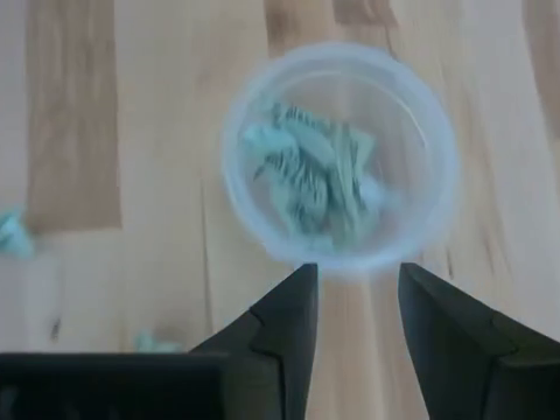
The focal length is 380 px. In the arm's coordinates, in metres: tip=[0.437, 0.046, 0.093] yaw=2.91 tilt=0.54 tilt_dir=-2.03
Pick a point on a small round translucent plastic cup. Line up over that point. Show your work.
Small round translucent plastic cup: at (338, 79)
Spot straight below the gripper: (332, 276)
Offset right in the picture ~ 0.006 m
Offset up in the picture ~ 0.098 m
Picture right, in the arm's axes = (cos(yaw), sin(yaw)) = (cos(2.91), sin(2.91)) = (-0.973, 0.230)
Picture up, in the arm's axes = (-sin(yaw), cos(yaw)) = (-0.230, -0.973)
Move = offset right * picture right + offset up * picture up = 0.006 * (-0.973, 0.230) + 0.098 * (-0.230, -0.973) = (-0.028, -0.094) m
Goal = tip + move = (0.437, 0.046) + (-0.028, -0.094) = (0.409, -0.048) m
Length of the move = sqrt((-0.028)**2 + (-0.094)**2) = 0.098 m
Lined up already (within 0.02 m)? 0.098 >= 0.02, so no
